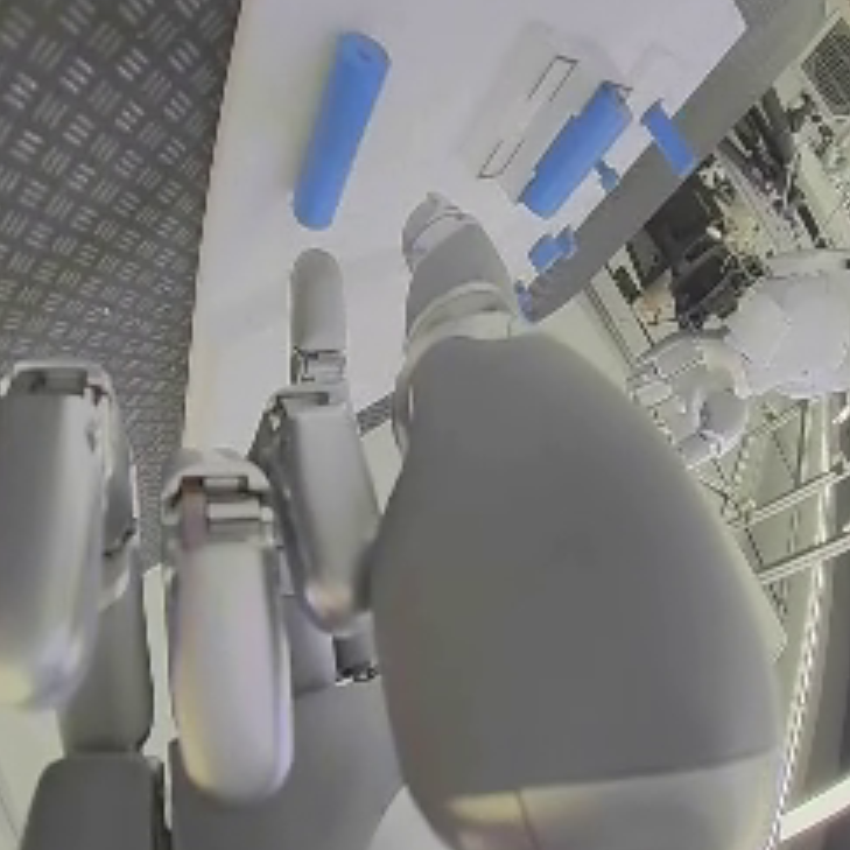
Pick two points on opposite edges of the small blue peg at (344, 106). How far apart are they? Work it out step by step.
Real size ≈ 5.0 cm
Endpoints: (304, 227), (367, 38)
Size in the image = √((367 - 304)² + (227 - 38)²) = 199 px
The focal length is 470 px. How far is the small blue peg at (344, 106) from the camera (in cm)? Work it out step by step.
Depth = focal length · real size / size in the image = 470 · 5.0 / 199 = 11.8 cm
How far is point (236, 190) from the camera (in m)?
0.128
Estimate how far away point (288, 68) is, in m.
0.107
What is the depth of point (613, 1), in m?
0.161
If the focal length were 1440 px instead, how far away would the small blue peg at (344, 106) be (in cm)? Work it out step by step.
Depth = focal length · real size / size in the image = 1440 · 5.0 / 199 = 36.2 cm
